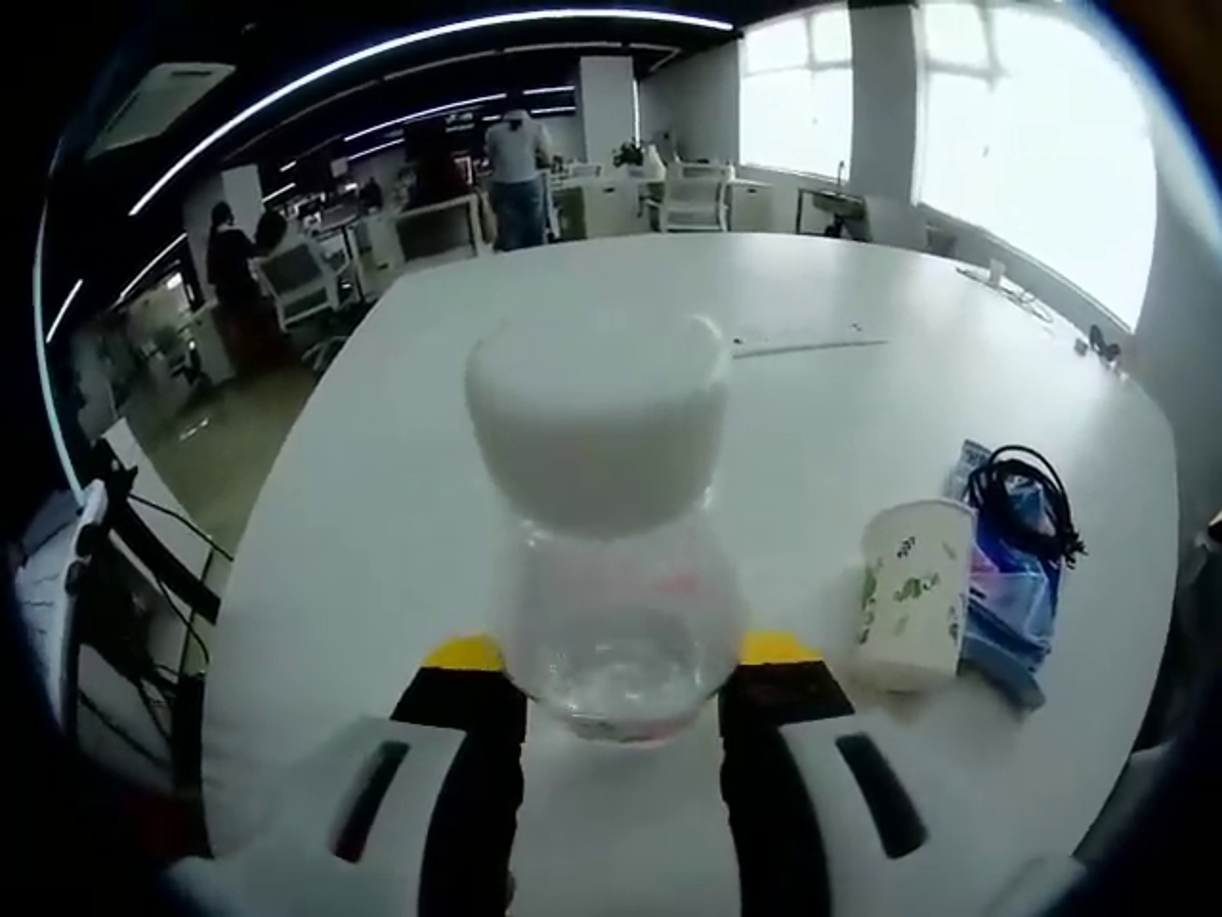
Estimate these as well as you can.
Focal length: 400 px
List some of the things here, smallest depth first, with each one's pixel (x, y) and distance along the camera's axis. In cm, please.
1. white paper cup: [917, 554], 14.1 cm
2. white office chair: [447, 232], 155.7 cm
3. white office chair: [694, 199], 247.3 cm
4. green potted plant: [631, 153], 270.3 cm

